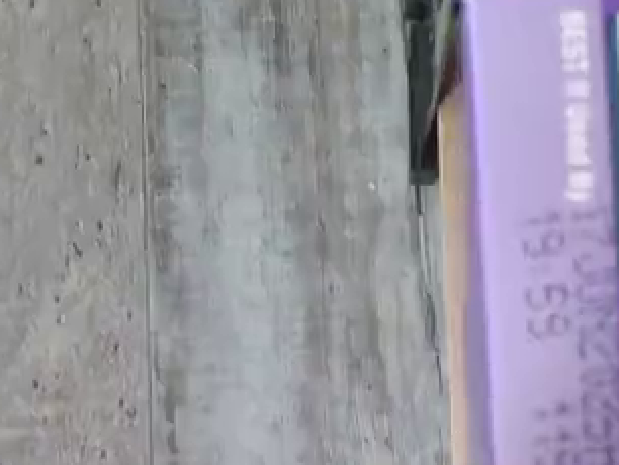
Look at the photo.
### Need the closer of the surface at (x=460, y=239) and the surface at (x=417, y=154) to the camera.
surface at (x=460, y=239)

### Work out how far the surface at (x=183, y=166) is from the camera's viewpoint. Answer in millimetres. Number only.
395

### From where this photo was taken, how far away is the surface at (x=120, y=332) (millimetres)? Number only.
388

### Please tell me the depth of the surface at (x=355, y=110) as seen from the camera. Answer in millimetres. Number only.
397

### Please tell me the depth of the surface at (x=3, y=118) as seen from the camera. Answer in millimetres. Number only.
399

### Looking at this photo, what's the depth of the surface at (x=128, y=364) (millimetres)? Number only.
386

